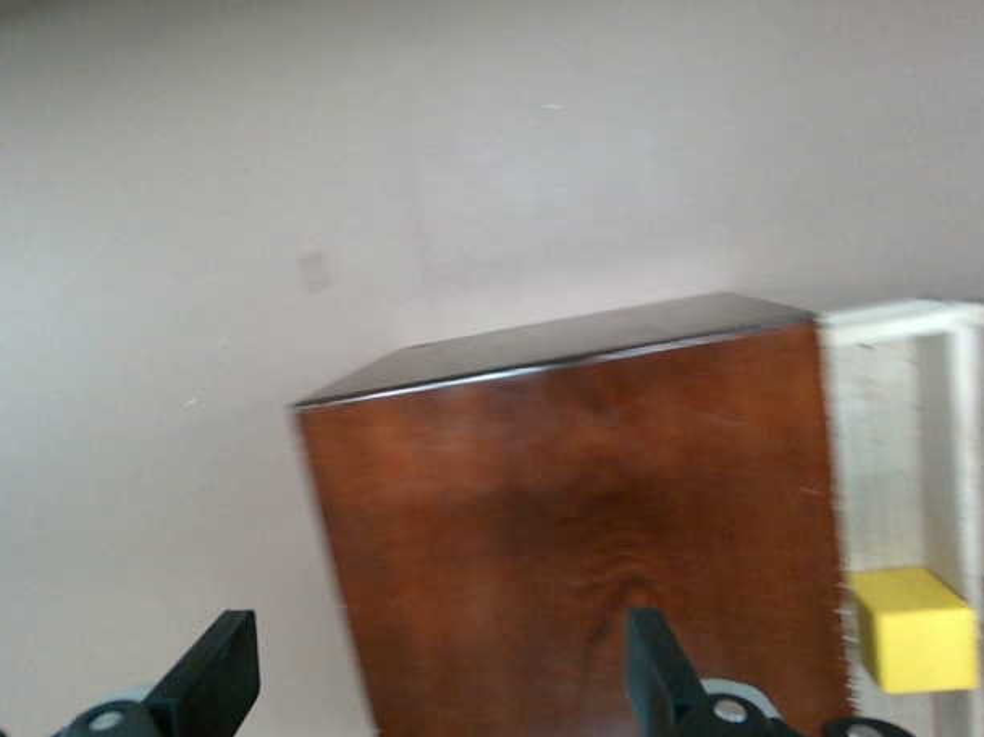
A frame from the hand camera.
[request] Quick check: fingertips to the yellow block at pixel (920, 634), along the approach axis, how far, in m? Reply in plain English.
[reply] Along the tool axis, the yellow block at pixel (920, 634) sits beyond the tool tip by 0.181m.
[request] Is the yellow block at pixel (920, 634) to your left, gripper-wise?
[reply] no
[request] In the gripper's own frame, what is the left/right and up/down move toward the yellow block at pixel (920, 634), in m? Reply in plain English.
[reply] The sideways and vertical offset from the gripper's axis to the yellow block at pixel (920, 634) is 0.259m right and 0.090m down.
